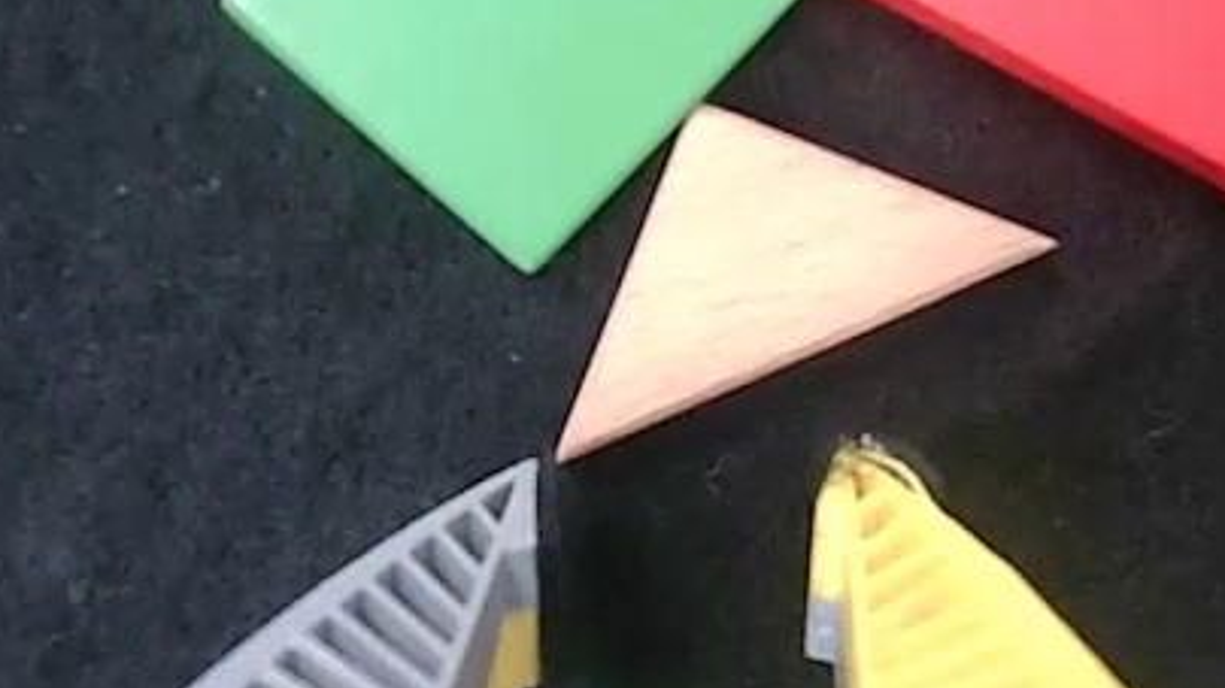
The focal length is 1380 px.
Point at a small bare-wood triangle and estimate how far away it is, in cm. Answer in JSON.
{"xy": [765, 298], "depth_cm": 12.1}
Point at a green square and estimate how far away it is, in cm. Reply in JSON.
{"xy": [513, 10], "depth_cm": 11.6}
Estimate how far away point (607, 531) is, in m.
0.130
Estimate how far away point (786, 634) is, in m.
0.131
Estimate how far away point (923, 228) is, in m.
0.121
